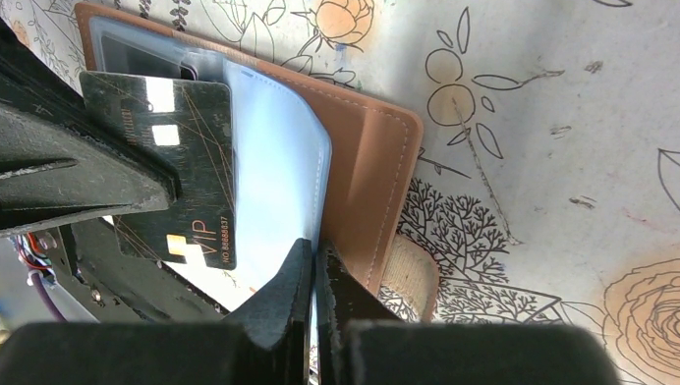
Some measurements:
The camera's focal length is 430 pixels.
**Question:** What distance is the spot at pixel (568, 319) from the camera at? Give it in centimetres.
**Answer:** 11.7 cm

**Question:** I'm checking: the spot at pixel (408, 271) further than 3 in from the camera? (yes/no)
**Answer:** yes

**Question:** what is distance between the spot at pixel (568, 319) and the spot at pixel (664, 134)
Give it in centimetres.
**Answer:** 5.4 cm

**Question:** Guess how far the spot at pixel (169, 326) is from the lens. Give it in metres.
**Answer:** 0.033 m

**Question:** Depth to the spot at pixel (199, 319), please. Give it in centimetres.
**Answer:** 24.1 cm

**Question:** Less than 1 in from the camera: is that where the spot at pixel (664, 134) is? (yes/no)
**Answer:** no

